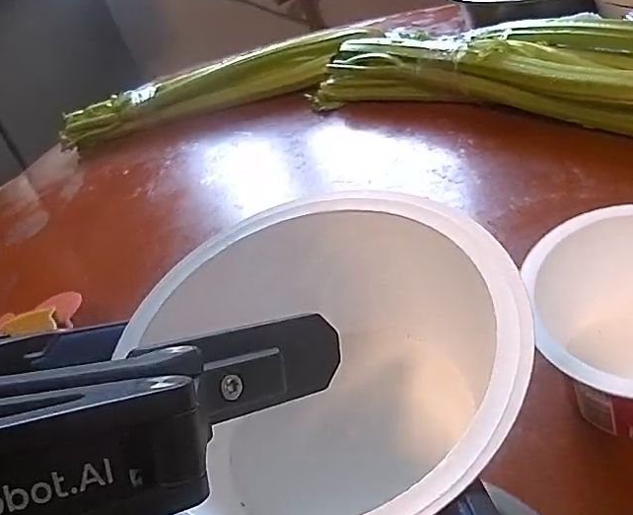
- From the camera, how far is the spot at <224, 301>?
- roughly 17.4cm
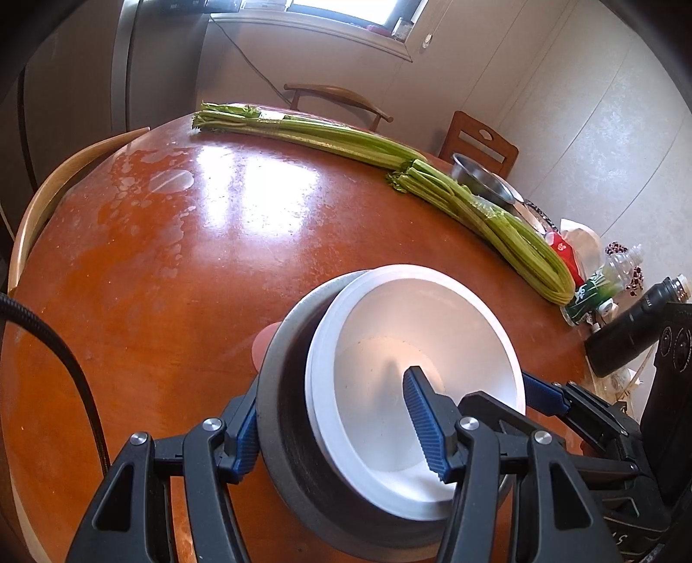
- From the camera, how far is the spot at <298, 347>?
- roughly 9.3cm
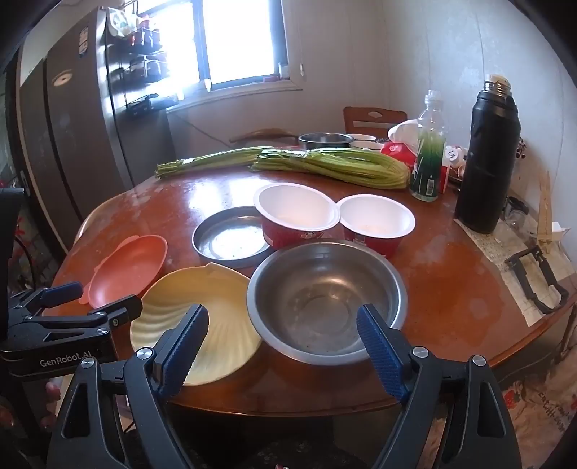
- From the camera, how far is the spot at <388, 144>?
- roughly 47.1cm
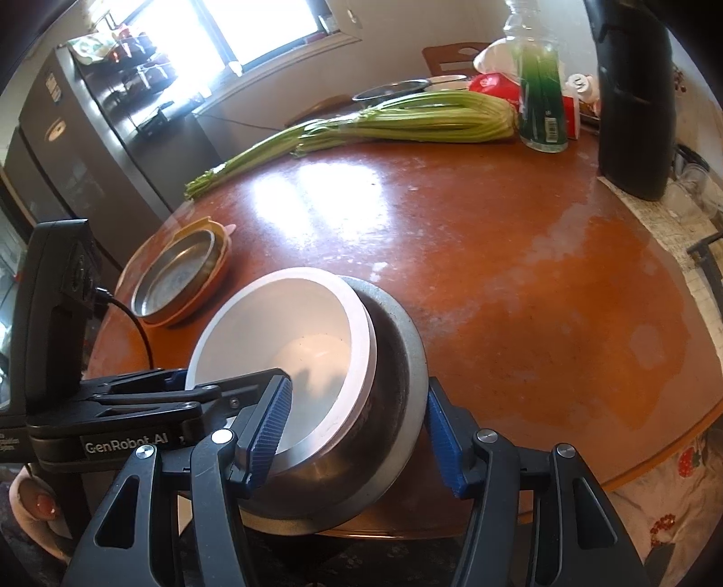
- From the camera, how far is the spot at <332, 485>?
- roughly 9.5cm
